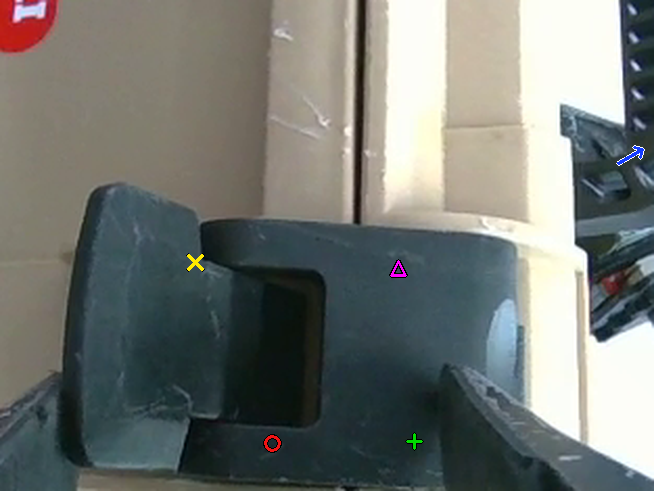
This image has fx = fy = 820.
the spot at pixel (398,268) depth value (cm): 16.0
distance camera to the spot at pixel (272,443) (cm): 15.0
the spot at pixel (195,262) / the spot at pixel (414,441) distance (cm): 5.3
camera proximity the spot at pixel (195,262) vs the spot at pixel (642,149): spot at pixel (195,262)
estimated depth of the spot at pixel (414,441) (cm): 15.3
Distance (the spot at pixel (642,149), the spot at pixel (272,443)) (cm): 17.0
